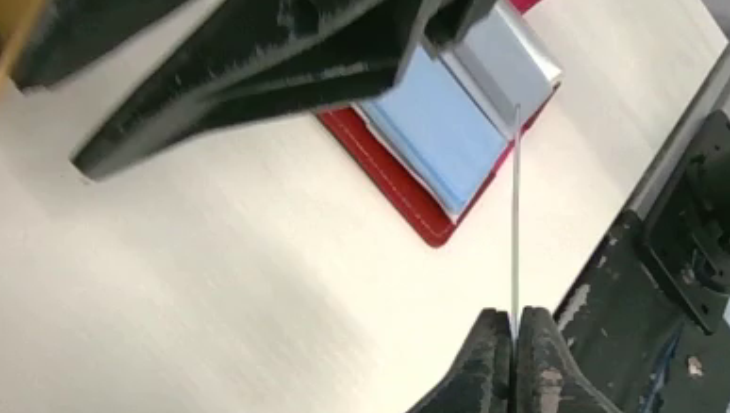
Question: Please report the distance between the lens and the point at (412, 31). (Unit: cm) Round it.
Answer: 18 cm.

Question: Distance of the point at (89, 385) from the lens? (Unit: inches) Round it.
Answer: 9 in.

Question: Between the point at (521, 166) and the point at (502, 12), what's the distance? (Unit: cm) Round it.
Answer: 8 cm.

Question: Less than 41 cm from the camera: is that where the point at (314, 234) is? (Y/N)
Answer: Y.

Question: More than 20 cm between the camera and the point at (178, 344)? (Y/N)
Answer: Y.

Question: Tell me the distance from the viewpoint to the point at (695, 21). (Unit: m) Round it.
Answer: 0.61 m.

